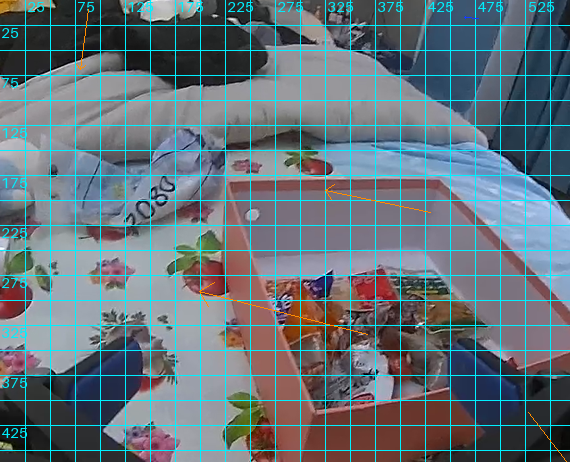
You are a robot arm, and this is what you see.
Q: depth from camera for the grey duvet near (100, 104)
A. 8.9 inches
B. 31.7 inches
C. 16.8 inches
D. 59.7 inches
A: B
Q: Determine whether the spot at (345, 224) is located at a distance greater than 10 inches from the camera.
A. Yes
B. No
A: A
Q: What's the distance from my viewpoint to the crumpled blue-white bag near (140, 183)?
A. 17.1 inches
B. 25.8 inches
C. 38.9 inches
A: B
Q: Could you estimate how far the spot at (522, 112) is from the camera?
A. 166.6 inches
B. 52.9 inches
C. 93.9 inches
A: C
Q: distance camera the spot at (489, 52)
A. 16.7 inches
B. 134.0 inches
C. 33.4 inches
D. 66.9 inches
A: D
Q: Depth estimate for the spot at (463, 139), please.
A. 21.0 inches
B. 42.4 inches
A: B
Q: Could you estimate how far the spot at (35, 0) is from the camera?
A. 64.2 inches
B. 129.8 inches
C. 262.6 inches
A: A
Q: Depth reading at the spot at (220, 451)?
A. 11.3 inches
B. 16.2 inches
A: B
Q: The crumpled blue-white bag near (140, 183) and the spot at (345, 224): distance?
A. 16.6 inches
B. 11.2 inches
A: B
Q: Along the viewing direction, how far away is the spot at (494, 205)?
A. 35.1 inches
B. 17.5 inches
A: A
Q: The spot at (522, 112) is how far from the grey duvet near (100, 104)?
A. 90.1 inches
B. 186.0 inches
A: A
